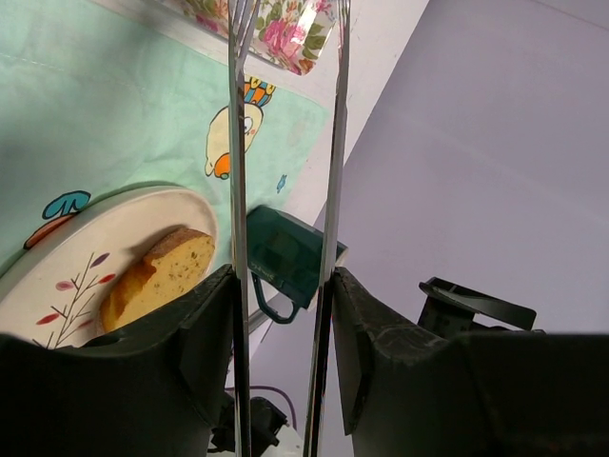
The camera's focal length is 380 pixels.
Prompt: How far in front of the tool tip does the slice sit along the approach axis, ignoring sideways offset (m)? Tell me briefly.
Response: Still 0.068 meters.

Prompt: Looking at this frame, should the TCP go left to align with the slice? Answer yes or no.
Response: Yes

